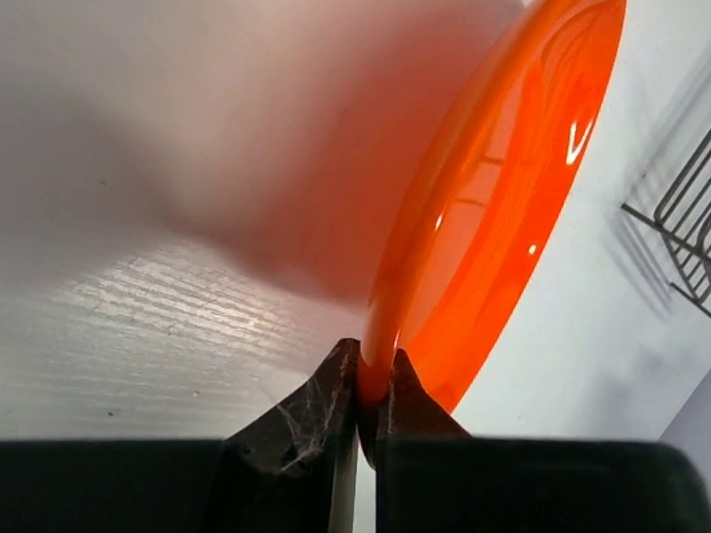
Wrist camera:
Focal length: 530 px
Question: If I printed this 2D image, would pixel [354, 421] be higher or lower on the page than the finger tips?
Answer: Lower

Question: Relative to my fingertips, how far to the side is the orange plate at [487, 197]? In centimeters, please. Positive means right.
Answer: 3.9

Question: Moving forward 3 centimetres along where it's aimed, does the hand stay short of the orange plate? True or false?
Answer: True

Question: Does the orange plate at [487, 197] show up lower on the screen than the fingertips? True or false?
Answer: False

